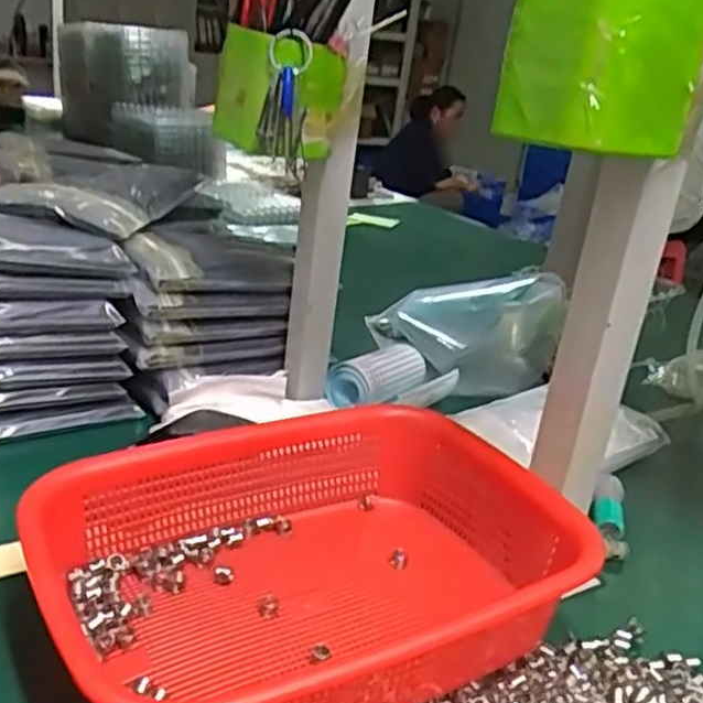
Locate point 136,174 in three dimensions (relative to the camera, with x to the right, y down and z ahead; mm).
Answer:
(-215, -176, 791)

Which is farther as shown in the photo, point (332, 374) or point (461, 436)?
point (332, 374)

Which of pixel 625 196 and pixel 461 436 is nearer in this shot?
pixel 625 196

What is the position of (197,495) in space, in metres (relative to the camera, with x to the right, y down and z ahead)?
(-0.099, 0.093, 0.502)

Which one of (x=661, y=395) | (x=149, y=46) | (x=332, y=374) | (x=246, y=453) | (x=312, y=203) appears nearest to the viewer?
(x=246, y=453)

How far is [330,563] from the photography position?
0.493 metres

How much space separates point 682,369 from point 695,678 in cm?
49.0

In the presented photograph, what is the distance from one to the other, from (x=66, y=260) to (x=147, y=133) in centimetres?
135.9

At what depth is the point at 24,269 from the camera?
2.011 feet

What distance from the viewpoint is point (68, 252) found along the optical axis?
638mm

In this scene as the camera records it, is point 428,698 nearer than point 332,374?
Yes

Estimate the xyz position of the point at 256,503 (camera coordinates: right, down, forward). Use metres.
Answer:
(-0.065, 0.103, 0.528)

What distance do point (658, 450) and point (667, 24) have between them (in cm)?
48.2

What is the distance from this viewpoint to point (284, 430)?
525mm

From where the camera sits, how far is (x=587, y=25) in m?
0.343

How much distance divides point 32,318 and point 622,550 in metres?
0.481

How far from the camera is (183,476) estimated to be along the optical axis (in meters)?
0.490

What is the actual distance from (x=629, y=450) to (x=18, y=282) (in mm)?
525

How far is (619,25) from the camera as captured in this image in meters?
0.344

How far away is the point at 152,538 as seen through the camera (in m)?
0.484

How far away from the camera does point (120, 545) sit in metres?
0.471

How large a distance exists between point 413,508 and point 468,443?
61 mm

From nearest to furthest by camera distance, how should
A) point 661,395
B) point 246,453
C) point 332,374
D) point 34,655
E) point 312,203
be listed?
point 34,655
point 246,453
point 312,203
point 332,374
point 661,395
